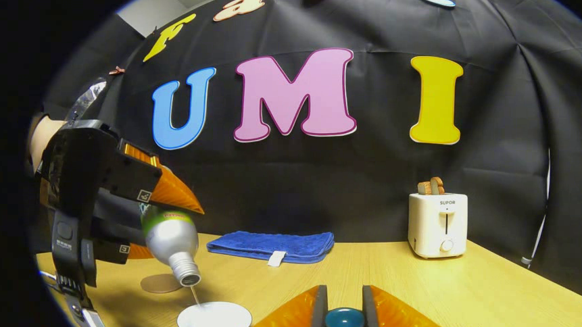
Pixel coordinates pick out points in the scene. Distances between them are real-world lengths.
**Let me check the distance from pixel (331, 255) to pixel (220, 173). No need to be exact.**
19 inches.

**Which is the more distant of pixel (378, 197) and pixel (220, 173)?**
Pixel (220, 173).

**Next, the distance between pixel (406, 206) and pixel (378, 197). No need to be exact.**
4 inches.

**What's the 3D distance pixel (387, 39) to pixel (307, 156)? No need to be exact.**
20 inches.

**Can you tell me which is farther away, pixel (331, 255) or pixel (307, 156)?**
Pixel (307, 156).

**Pixel (420, 249) further away than pixel (387, 39)?**
No.

**What's the depth of pixel (406, 206) in this frame? No need to be exact.**
23 inches.

